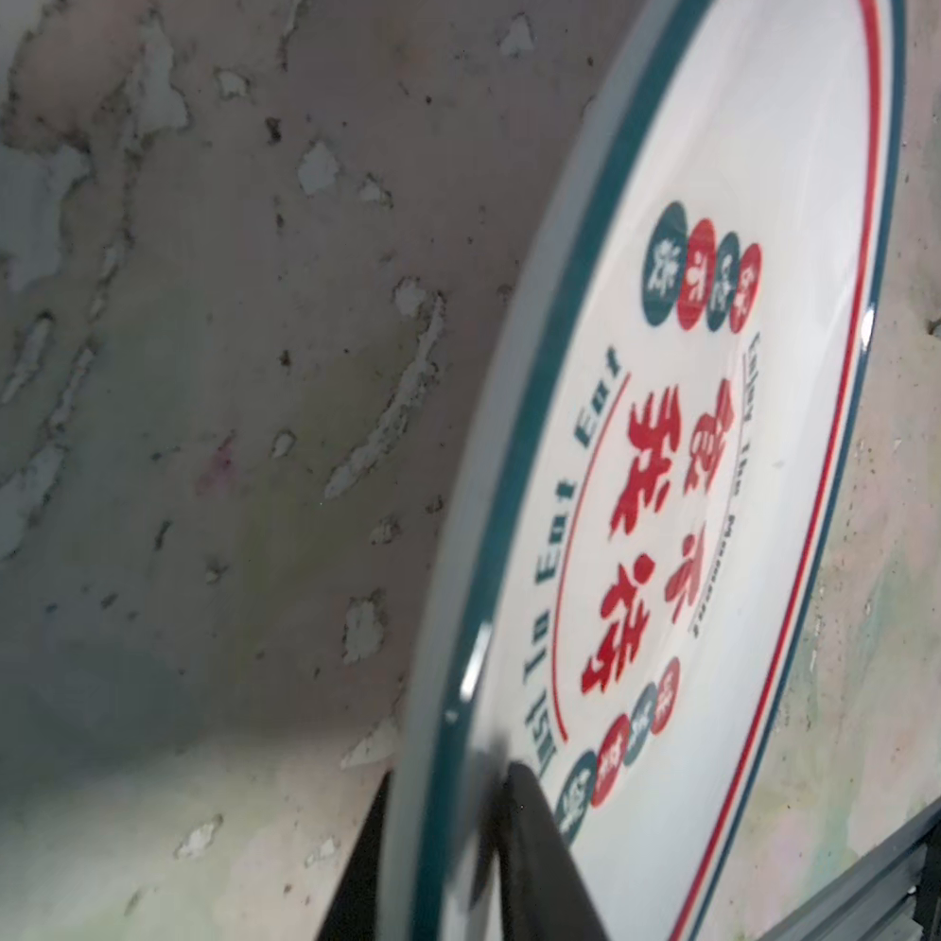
(1) Needed: the hand-frame displacement taking the fingertips to the foremost plate at column 632, row 541. In millimeters, please. A rough figure will do.
Solution: Right by 36mm, then up by 14mm, then forward by 39mm
